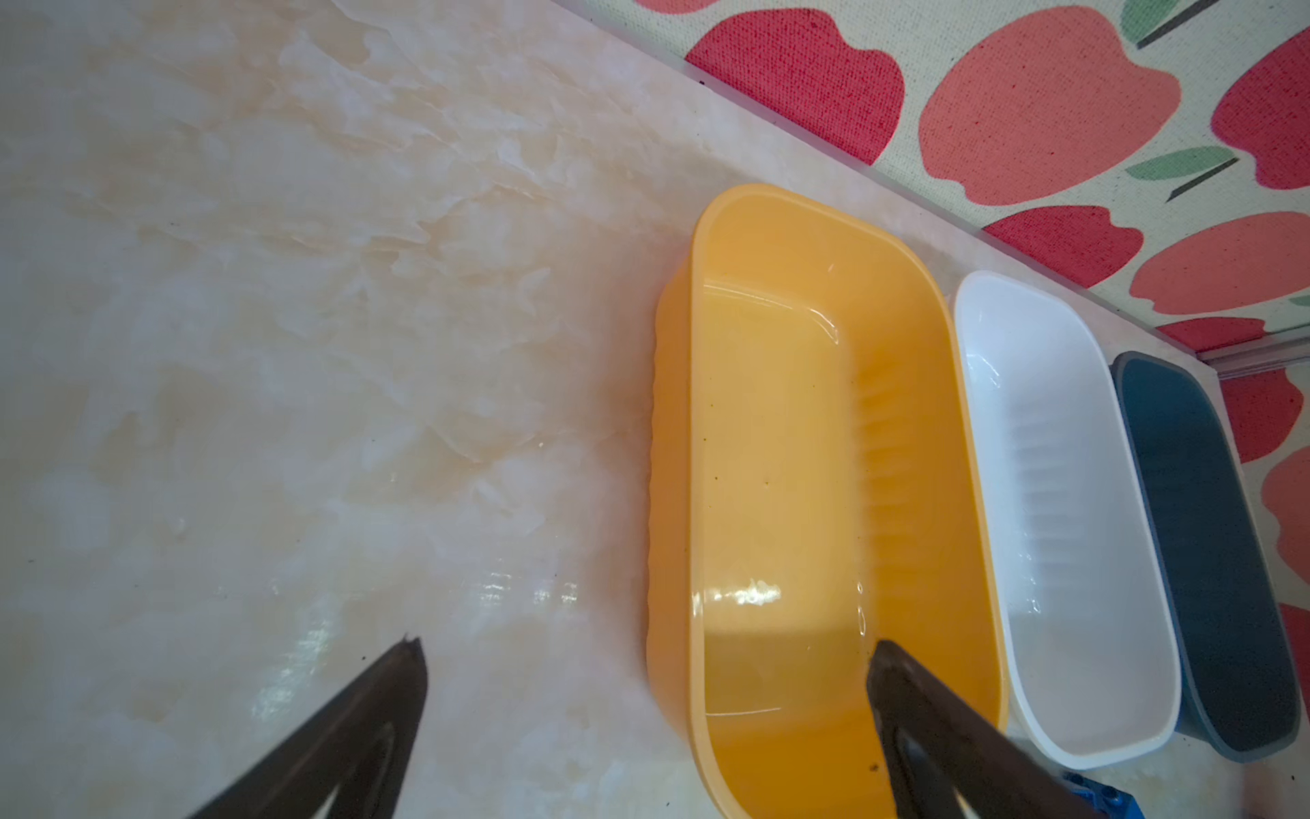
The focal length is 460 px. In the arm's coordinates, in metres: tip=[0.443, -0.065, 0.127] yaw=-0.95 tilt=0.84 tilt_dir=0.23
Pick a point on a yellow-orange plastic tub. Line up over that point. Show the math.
Yellow-orange plastic tub: pixel (821, 547)
Where the gripper would land: (536, 607)
Gap right in the picture: about 0.157 m
Gap up in the picture: about 0.022 m
Picture right, in the arm's axes = (cos(yaw), sin(yaw)) = (cos(-0.95), sin(-0.95)) = (0.582, -0.813)
Picture up, in the arm's axes = (-sin(yaw), cos(yaw)) = (0.813, 0.582)
Move = gap right * picture right + gap up * picture up = 0.157 * (0.582, -0.813) + 0.022 * (0.813, 0.582) = (0.109, -0.115) m
New position = tip + move = (0.443, -0.065) + (0.109, -0.115) = (0.552, -0.180) m
Distance to move = sqrt(0.109^2 + (-0.115)^2) = 0.158 m
Lined up to begin with (within 0.02 m)? 0.158 >= 0.02, so no
